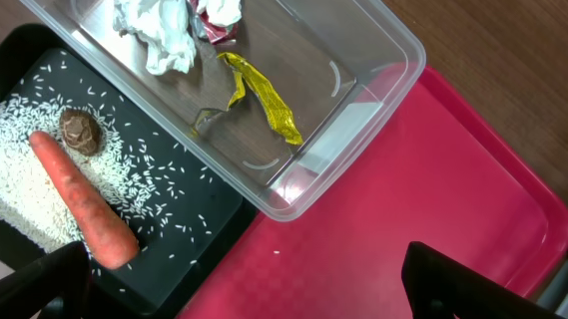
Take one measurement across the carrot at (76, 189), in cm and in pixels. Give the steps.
Actual size ≈ 14.8 cm
Edges: (38, 132), (125, 263)
Apparent size = √((125 − 38)² + (263 − 132)²) = 157 px
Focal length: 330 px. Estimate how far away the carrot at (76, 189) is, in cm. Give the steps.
Depth = focal length × actual size ÷ apparent size = 330 × 14.8 ÷ 157 = 31.1 cm
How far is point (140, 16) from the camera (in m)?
0.290
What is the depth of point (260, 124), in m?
0.345
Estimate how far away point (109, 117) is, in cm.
32.4
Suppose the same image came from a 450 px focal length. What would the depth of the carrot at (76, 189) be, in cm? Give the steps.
Depth = focal length × actual size ÷ apparent size = 450 × 14.8 ÷ 157 = 42.4 cm
